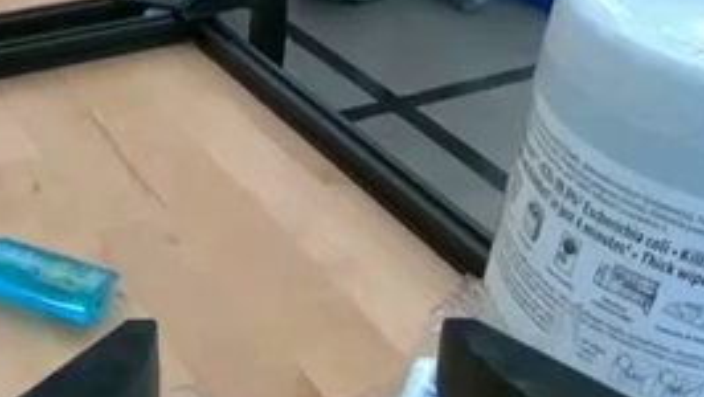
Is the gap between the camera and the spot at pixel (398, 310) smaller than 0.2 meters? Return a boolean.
false
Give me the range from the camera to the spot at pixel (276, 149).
The z-distance from the camera to the spot at pixel (276, 149) is 555 millimeters.
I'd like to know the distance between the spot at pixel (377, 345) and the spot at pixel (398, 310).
The spot at pixel (377, 345) and the spot at pixel (398, 310) sit about 30 millimeters from each other.
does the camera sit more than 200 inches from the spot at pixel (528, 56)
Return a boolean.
false
